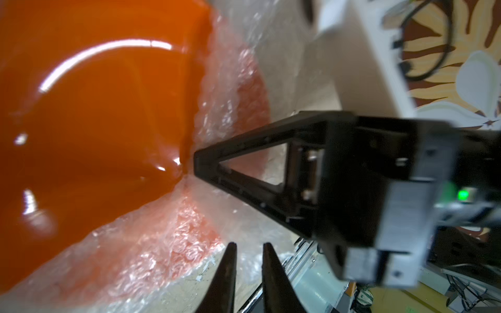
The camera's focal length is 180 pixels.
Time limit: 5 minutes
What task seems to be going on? A robot gripper seems to be reaching toward a pinkish, translucent item beside a shiny orange dish.
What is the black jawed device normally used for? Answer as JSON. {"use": "gripping objects"}
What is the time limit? 5 minutes
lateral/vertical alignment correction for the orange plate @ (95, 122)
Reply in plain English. 72 mm left and 64 mm up to line up with the orange plate @ (95, 122).
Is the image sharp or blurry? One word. Blurry
